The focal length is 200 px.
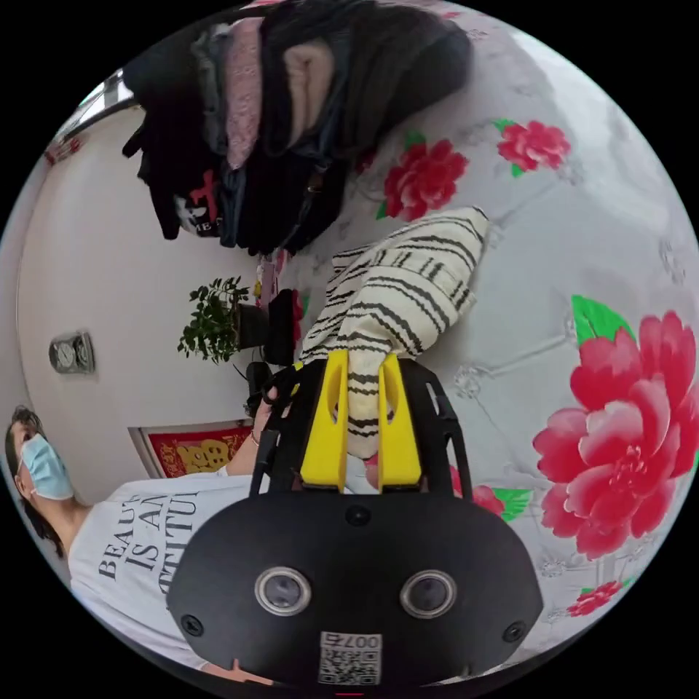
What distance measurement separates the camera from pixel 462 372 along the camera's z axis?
166 mm

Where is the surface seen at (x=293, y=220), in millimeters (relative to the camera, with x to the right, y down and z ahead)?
(-141, -334, 426)

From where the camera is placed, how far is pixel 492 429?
140mm

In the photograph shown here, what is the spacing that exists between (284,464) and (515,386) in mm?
160

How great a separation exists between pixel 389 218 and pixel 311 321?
0.31m

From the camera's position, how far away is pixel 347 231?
342 mm

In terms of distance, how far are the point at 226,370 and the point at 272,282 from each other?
77.5 cm

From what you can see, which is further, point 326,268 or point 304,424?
point 326,268

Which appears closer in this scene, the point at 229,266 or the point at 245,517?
the point at 245,517

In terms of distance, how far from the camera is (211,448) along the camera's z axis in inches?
50.23

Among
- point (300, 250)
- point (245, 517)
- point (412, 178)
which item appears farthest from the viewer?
point (300, 250)

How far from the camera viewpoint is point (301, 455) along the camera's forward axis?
0.215 ft

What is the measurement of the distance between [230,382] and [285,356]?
97.5cm

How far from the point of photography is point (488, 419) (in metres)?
0.14

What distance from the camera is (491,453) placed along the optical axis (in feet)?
0.46

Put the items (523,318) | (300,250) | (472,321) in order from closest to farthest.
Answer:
(523,318) < (472,321) < (300,250)

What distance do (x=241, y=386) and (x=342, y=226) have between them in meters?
1.39

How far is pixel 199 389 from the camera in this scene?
121.6 centimetres

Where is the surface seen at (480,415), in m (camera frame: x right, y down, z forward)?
(0.111, 0.050, 0.151)

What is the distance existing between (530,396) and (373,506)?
0.14 meters

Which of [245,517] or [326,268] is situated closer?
[245,517]

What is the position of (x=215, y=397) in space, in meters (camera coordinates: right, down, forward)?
(-1.005, 0.299, 1.299)

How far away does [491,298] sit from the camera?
13.6 cm
